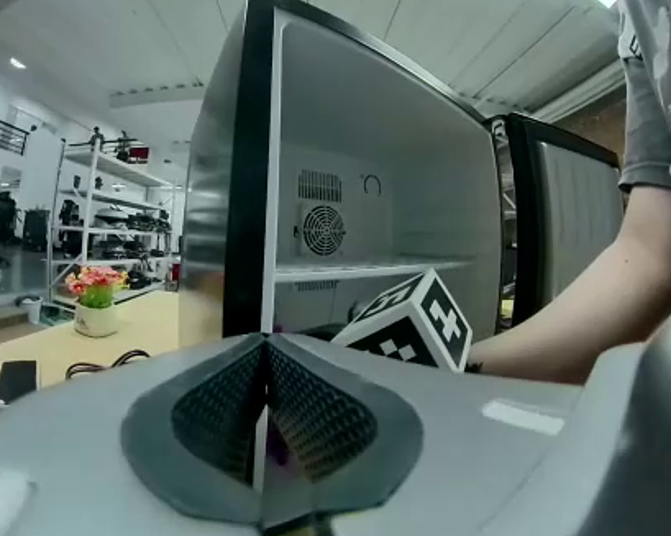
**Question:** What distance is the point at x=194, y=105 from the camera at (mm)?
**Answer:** 2301

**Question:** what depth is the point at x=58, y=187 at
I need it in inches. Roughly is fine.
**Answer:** 62

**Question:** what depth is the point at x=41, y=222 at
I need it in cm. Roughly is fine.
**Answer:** 194

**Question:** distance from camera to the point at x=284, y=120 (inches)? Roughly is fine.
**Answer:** 11

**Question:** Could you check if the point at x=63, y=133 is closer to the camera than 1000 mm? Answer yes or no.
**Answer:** No.

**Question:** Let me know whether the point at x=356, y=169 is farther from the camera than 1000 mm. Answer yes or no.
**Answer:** No.

